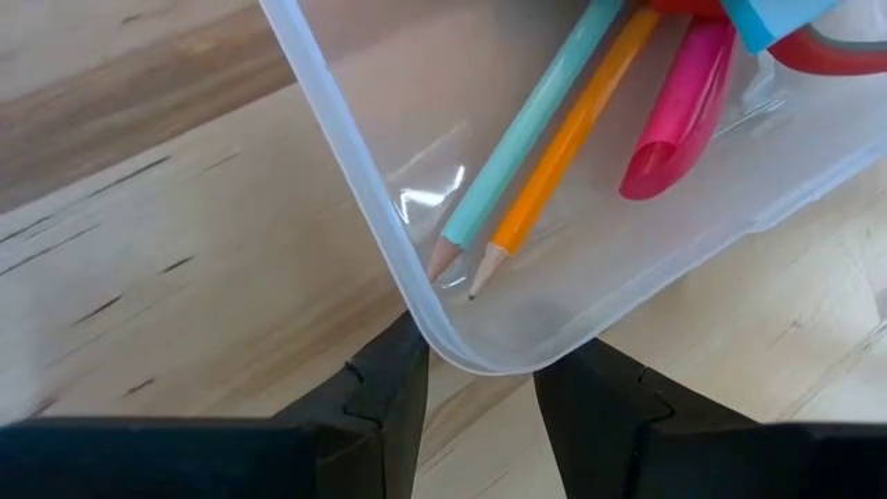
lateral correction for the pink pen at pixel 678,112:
right
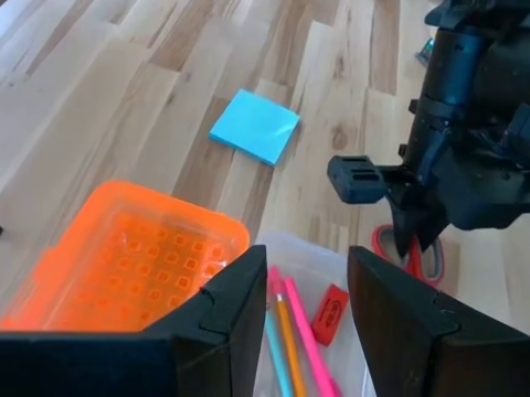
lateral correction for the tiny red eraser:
right
